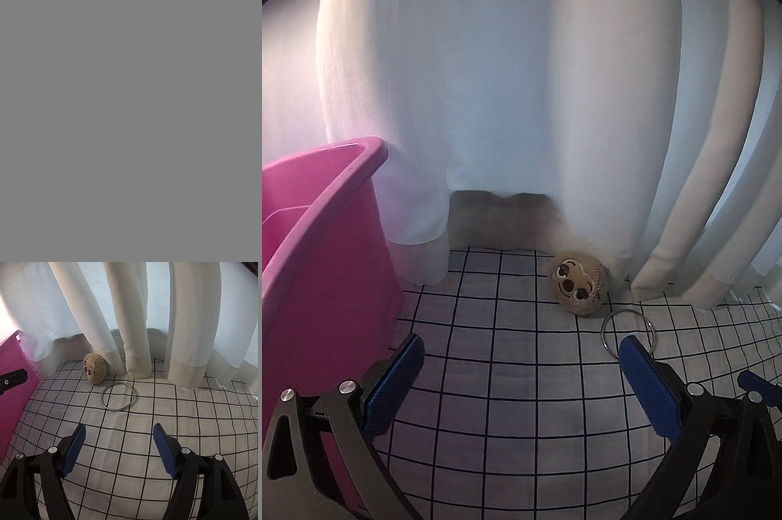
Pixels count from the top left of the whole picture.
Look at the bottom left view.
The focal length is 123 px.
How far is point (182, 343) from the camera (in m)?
0.17
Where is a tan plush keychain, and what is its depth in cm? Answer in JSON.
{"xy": [95, 370], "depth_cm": 25.3}
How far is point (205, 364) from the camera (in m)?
0.19
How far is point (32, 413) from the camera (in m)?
0.27
